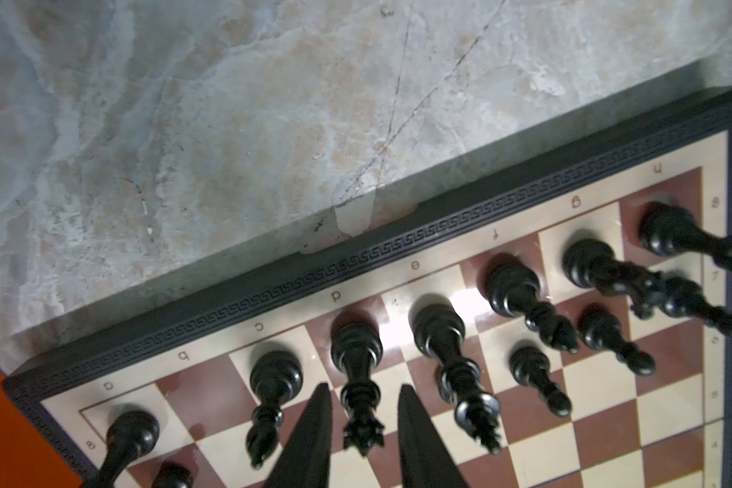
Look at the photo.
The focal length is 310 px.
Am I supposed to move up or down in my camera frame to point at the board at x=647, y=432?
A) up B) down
B) down
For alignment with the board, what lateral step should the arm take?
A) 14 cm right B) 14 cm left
A) 14 cm right
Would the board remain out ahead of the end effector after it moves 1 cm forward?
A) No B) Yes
B) Yes
